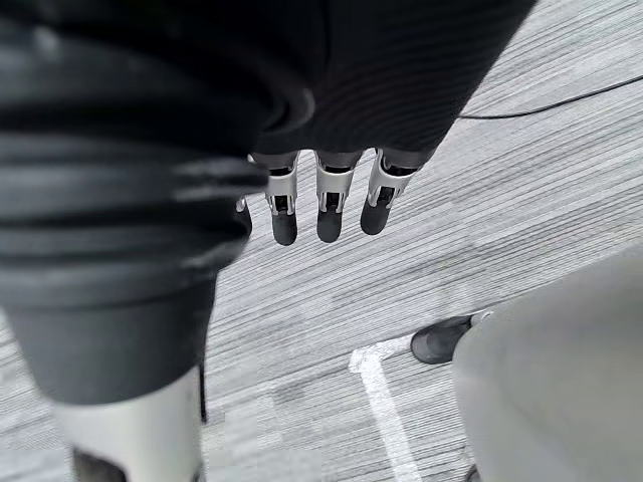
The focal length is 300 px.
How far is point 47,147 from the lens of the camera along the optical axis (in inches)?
1.46

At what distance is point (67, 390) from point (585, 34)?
831mm

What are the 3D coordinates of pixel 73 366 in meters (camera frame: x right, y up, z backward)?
(-0.039, -0.018, -0.048)

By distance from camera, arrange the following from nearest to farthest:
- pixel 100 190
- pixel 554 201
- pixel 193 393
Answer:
pixel 100 190
pixel 193 393
pixel 554 201

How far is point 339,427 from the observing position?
558 mm

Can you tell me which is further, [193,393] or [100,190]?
[193,393]

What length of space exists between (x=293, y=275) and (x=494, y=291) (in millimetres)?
370

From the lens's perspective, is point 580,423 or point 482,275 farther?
point 482,275

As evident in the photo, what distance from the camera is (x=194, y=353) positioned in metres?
0.06

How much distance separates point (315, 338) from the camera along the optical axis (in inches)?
23.43

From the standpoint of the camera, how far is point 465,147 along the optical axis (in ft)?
1.85

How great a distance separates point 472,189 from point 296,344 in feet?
1.46

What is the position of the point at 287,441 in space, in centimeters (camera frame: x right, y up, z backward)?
(-4.8, -36.2, -58.1)

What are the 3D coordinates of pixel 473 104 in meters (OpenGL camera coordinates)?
(0.305, 0.282, -0.568)

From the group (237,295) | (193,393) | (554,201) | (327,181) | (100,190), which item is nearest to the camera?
(100,190)

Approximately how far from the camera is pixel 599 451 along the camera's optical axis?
0.13m

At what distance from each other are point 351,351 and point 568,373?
444 mm

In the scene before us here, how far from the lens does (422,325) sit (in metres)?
0.54

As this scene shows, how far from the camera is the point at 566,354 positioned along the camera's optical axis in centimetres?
15.2

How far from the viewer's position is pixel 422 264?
1.825 feet

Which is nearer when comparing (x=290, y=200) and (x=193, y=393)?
(x=193, y=393)

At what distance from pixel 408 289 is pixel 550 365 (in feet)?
1.32

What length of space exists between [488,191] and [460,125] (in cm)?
14.0
